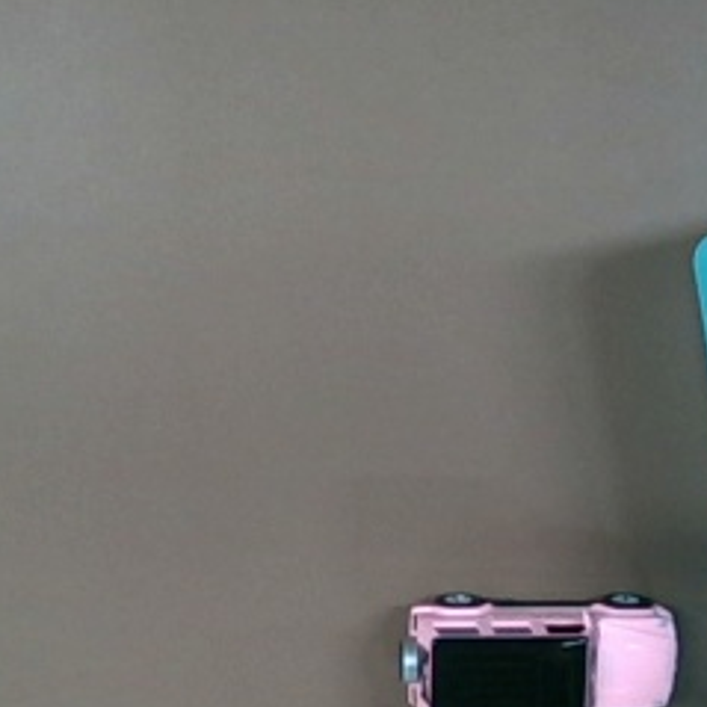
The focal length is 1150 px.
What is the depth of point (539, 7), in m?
0.506
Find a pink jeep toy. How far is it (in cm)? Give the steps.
Location: (483, 661)
Edges: (400, 658), (675, 658)
Size in the image = 675 - 400 = 275 px
Physical size: about 12.6 cm
Distance = focal length * physical size / size in the image = 1150 * 12.6 / 275 = 52.7 cm
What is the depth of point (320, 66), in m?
0.510
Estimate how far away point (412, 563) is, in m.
0.553
